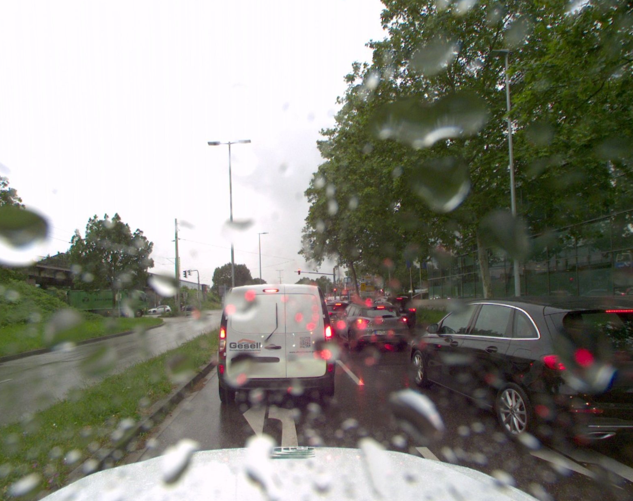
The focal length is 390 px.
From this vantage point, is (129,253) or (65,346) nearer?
(65,346)

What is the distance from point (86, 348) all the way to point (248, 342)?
17.4 metres

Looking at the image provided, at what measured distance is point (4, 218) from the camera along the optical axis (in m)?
18.6

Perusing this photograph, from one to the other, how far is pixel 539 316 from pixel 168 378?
18.4 feet

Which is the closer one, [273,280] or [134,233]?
[273,280]

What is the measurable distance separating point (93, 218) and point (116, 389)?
2989 cm

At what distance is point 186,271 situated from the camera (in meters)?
59.2

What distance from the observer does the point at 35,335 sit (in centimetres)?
1802

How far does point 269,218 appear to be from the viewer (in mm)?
5620

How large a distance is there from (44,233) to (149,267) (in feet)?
41.7

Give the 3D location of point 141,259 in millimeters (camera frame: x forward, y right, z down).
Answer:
(31107, -14498, 720)

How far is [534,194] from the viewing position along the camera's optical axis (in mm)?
16617

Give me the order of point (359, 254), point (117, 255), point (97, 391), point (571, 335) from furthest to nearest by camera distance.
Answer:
1. point (359, 254)
2. point (117, 255)
3. point (97, 391)
4. point (571, 335)

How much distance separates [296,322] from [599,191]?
1830 cm

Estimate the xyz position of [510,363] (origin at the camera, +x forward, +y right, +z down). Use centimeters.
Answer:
(415, 196, 115)

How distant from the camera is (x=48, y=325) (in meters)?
23.4

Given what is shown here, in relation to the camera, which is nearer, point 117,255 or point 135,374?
point 135,374

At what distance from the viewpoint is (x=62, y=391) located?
6.70m

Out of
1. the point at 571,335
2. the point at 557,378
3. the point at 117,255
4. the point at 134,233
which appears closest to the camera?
the point at 557,378

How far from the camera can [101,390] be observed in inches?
204

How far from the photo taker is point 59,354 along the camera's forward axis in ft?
52.0

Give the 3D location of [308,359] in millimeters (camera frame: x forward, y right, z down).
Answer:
(5447, -138, 1528)

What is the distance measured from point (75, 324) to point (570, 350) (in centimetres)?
2880
